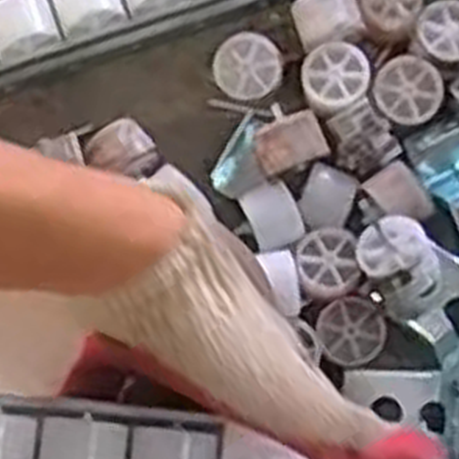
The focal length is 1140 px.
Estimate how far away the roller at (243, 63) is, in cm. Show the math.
Opposite edges: (247, 30), (247, 105)
Actual span ≈ 4.0 cm
Apparent span = 105 − 30 = 75 px
Distance = focal length × actual span / apparent span = 1140 × 4.0 / 75 = 60.8 cm
